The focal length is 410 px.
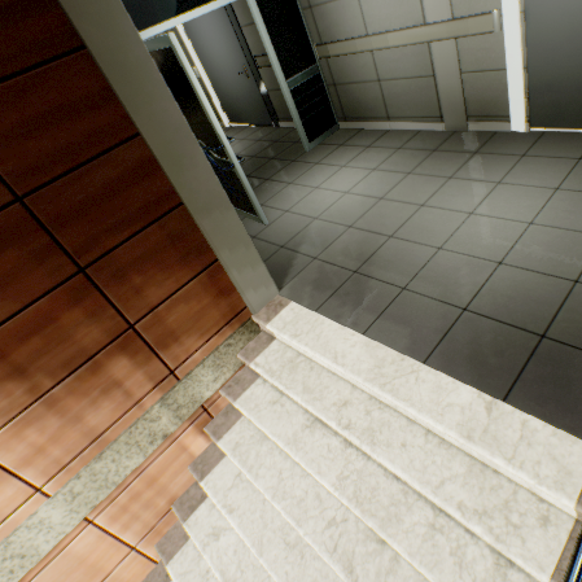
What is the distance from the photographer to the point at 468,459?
85.2 inches

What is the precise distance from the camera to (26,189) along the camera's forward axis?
233 cm

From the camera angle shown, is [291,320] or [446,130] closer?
[291,320]

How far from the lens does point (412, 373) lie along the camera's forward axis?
97.2 inches

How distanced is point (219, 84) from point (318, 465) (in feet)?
23.5

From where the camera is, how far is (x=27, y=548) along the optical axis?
9.59 feet

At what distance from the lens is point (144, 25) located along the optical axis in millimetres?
4140

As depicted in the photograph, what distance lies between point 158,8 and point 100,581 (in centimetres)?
503

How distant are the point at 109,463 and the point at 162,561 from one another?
1.16 metres

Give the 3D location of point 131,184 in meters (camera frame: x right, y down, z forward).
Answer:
(-0.96, -0.67, 2.63)

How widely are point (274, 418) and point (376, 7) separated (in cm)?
437

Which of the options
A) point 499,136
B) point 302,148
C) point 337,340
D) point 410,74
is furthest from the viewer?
point 302,148

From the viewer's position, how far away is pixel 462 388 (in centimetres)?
227

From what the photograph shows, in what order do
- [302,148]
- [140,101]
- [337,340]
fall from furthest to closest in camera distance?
[302,148] → [337,340] → [140,101]

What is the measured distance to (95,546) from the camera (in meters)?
3.25

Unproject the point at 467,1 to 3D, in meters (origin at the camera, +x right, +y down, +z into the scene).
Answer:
(1.68, -2.76, 3.58)

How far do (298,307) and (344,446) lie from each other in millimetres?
1097

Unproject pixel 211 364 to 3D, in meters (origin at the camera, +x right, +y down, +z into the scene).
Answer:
(-0.59, 0.56, 3.37)

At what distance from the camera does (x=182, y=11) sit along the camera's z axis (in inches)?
169

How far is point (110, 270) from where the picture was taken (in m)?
2.72

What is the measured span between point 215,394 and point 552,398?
2450 millimetres

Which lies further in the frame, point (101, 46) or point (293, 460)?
point (293, 460)

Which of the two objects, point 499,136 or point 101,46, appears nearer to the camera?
point 101,46
